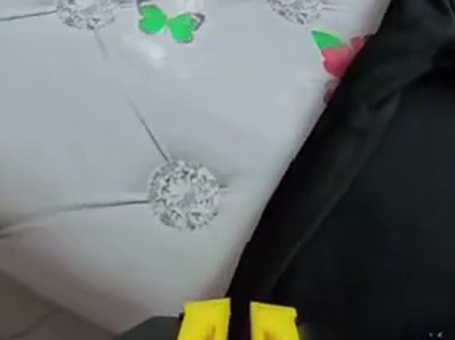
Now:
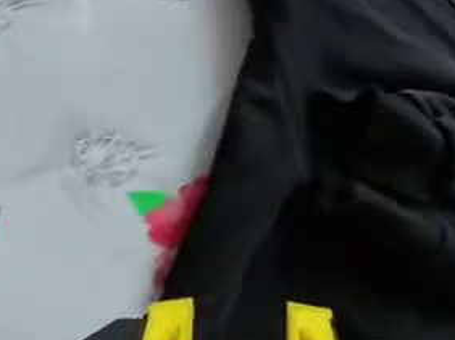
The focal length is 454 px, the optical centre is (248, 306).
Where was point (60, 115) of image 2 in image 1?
out of view
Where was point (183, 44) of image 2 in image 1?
out of view
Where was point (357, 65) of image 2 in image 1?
out of view
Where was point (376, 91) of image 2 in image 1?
out of view
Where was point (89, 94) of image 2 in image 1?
out of view
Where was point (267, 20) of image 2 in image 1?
out of view
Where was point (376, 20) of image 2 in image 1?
out of view
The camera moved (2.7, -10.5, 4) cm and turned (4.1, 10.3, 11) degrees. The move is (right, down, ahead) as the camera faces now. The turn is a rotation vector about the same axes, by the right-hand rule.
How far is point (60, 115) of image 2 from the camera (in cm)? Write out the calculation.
Same point in image 1: out of view, so can't triangulate
Depth by eye ≈ 24.7 cm
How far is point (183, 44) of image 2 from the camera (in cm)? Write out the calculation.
Same point in image 1: out of view, so can't triangulate
Depth by eye ≈ 28.5 cm
